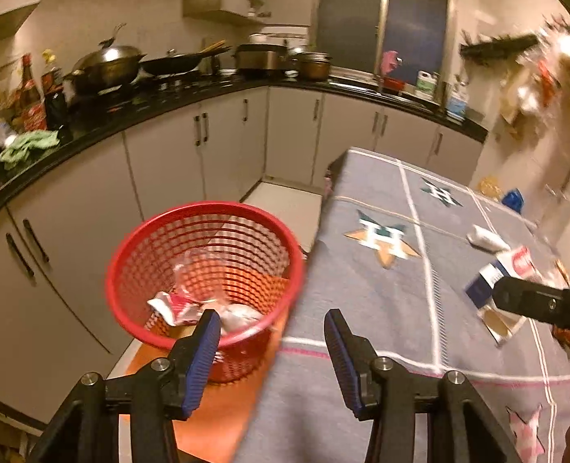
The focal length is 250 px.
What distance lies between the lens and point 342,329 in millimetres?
97

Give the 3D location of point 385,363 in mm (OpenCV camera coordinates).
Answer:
(35, 44, 71)

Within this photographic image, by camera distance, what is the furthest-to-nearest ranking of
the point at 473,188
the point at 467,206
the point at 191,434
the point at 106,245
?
the point at 473,188, the point at 106,245, the point at 467,206, the point at 191,434

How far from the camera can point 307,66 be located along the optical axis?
156.8 centimetres

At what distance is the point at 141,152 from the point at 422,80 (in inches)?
78.37

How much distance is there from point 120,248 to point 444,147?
5.497 ft

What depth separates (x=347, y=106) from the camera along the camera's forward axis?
1369 millimetres

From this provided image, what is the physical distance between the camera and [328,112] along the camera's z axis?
1433 millimetres

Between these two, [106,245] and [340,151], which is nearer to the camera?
[106,245]

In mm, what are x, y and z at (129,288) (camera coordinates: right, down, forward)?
(-172, 61, 235)

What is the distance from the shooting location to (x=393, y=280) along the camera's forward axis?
0.250 meters

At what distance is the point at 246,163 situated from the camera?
1.487 metres

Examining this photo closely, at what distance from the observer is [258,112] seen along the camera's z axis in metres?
1.416

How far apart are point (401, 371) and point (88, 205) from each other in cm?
72.4

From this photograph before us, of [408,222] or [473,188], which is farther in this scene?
[473,188]

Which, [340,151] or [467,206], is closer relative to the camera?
[467,206]

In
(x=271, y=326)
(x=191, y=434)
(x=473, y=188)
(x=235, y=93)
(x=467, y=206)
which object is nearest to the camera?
(x=271, y=326)

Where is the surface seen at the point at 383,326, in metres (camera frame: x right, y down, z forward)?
(0.090, 0.084, 0.203)

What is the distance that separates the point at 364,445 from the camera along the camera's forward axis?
0.121m

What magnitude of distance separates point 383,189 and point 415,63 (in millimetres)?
1882

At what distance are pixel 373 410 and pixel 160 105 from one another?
87.4cm

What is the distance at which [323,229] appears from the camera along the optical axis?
0.308 m

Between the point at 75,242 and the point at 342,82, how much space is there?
197.5cm
